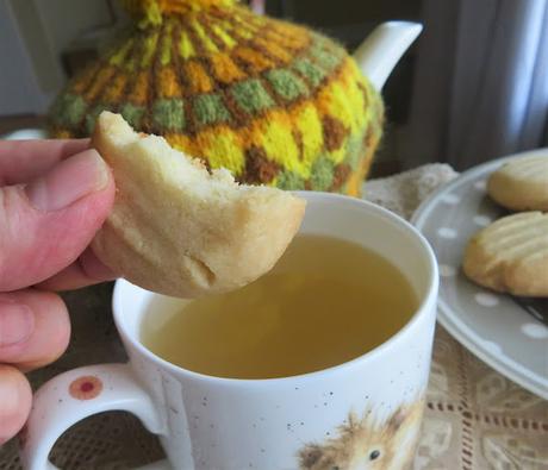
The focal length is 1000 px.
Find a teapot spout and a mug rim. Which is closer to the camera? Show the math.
Teapot spout: pixel (385, 49), depth ≈ 40.3 cm
Mug rim: pixel (315, 374), depth ≈ 23.6 cm
Depths: 23.6 < 40.3
Closer to the camera: mug rim
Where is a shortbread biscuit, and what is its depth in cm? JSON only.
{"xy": [185, 219], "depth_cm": 23.1}
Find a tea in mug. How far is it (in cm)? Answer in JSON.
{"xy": [286, 314], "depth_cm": 29.3}
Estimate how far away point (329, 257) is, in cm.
30.6
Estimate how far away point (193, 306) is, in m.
0.29
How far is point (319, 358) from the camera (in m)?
0.27
